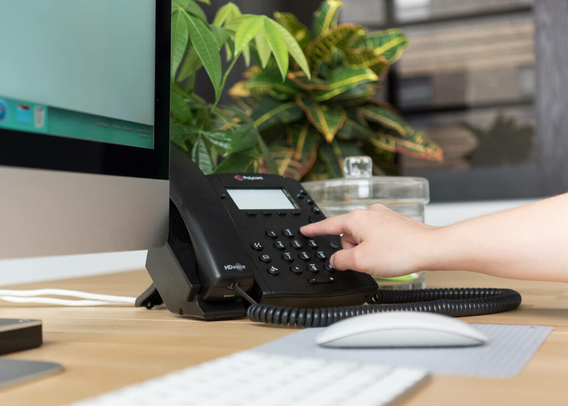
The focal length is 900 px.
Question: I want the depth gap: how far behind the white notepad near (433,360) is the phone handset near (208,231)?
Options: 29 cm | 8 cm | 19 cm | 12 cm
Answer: 19 cm

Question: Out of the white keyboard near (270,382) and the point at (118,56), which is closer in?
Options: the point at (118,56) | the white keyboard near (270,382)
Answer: the white keyboard near (270,382)

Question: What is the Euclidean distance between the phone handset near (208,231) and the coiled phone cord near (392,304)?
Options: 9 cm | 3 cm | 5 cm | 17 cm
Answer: 17 cm

